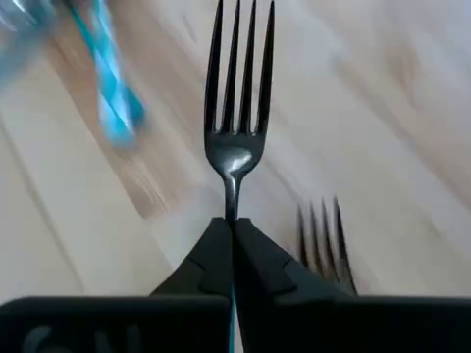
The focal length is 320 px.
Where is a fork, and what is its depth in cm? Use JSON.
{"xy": [332, 268], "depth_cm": 17.0}
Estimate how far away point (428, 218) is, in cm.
17.7
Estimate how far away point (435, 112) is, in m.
0.201
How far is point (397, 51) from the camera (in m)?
0.218
